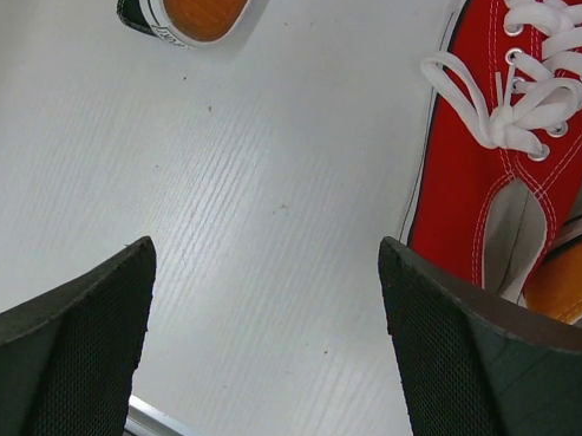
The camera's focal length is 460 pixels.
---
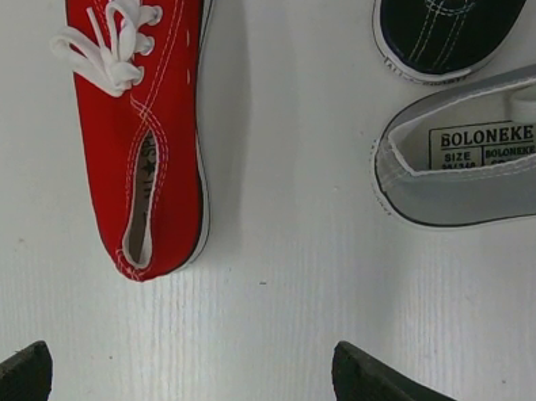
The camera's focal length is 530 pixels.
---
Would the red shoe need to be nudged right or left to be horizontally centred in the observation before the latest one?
Left.
